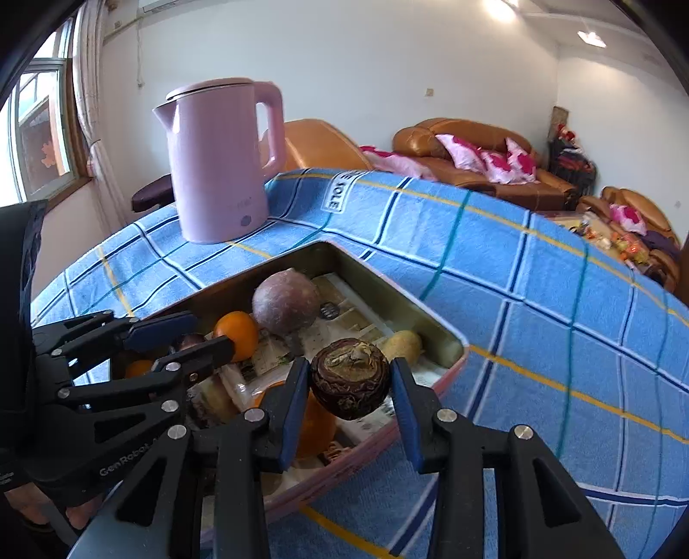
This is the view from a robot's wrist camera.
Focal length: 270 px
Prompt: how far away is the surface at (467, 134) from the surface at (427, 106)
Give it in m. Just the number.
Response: 0.47

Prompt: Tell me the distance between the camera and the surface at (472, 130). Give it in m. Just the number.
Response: 2.00

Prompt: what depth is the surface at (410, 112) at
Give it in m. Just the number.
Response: 1.99

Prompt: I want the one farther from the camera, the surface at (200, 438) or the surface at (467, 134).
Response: surface at (467, 134)

